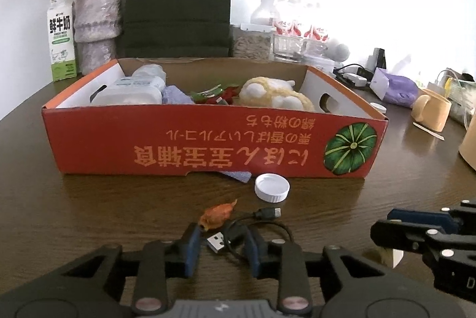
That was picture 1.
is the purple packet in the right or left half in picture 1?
right
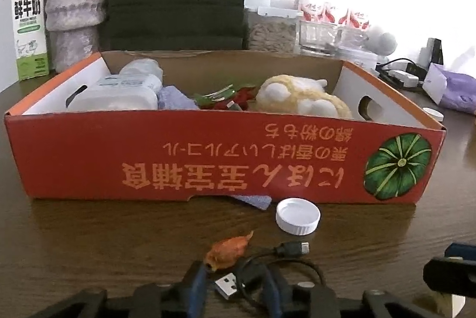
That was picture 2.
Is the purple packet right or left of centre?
right
